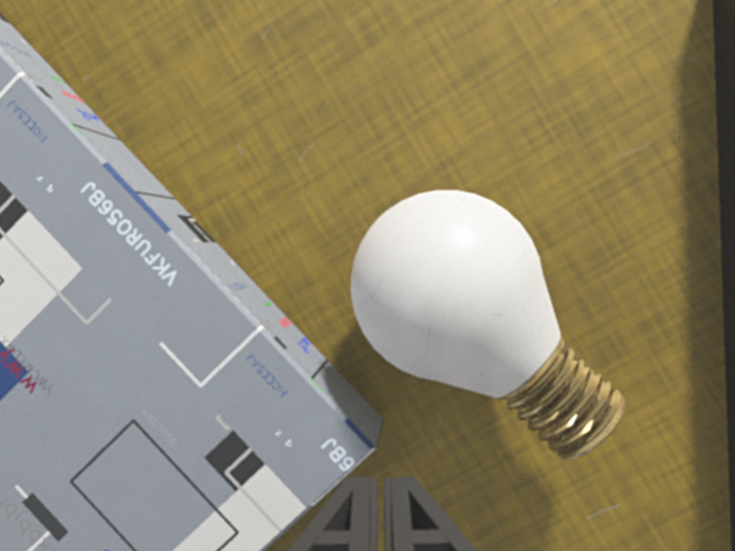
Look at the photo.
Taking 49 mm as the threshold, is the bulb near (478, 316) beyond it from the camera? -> Yes
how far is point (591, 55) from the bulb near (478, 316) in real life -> About 66 mm
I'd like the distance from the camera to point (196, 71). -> About 139 mm
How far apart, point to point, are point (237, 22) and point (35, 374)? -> About 84 mm
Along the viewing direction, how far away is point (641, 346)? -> About 133 mm
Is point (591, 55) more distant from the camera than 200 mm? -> No
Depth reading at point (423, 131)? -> About 135 mm
